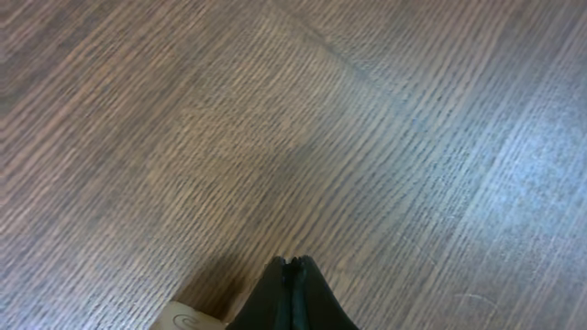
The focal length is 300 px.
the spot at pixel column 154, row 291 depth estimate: 4 inches
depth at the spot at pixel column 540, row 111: 6 inches
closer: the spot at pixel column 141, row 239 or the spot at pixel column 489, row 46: the spot at pixel column 141, row 239
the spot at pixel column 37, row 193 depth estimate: 4 inches
